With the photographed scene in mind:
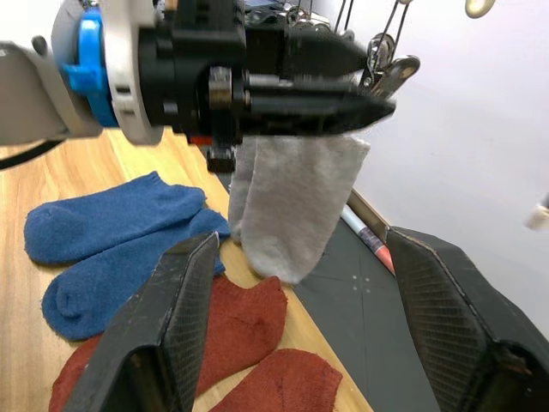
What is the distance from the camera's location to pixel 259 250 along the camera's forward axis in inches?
13.03

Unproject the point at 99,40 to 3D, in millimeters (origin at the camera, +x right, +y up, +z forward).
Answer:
(-66, 62, 124)

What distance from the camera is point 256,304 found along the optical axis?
29.3cm

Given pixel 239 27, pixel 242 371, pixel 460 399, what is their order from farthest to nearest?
pixel 242 371, pixel 239 27, pixel 460 399

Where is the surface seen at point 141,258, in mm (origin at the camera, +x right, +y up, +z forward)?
(-123, -49, 307)

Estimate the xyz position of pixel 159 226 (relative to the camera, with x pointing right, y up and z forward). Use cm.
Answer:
(-11.7, -2.1, 33.7)

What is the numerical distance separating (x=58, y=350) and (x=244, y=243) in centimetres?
17.2

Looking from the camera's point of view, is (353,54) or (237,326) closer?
(353,54)

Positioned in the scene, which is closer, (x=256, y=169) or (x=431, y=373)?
(x=431, y=373)

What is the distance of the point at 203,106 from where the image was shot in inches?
5.41

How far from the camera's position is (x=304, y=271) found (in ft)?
1.093

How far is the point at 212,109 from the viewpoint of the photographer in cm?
13.4

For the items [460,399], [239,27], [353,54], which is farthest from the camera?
[353,54]

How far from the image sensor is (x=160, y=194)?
37.5cm

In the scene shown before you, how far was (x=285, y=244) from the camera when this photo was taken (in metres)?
0.324

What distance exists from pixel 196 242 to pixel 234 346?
0.205 metres

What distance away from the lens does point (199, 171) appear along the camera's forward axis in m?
0.424

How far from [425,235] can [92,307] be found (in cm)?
26.0

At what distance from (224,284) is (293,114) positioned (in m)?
0.206

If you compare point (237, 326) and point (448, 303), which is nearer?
point (448, 303)

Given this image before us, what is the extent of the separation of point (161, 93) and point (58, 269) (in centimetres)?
23.5

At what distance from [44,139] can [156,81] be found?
0.056 metres

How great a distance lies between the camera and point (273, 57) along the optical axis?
7.30 inches
